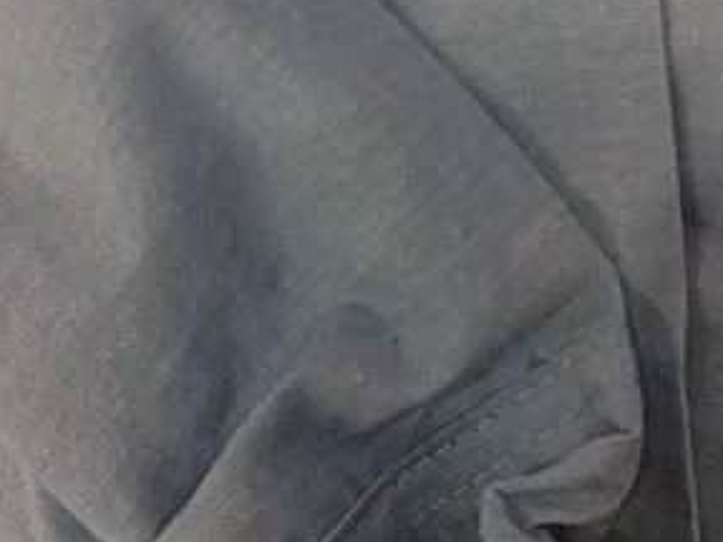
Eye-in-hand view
### From where this photo was taken, how far away is the surface at <222, 404>? Use a full sentence.
The surface at <222, 404> is at a depth of 10.8 centimetres.

### What is the depth value of the surface at <671, 165>? Use a full sentence.
Along the camera's viewing axis, the surface at <671, 165> is 9.1 centimetres out.

### distance camera the surface at <318, 460>
Use a full sentence.
Along the camera's viewing axis, the surface at <318, 460> is 10.2 centimetres out.

### Estimate the camera's range to the surface at <520, 66>. Use a full sentence.
From where the picture was taken, the surface at <520, 66> is about 9.6 centimetres away.

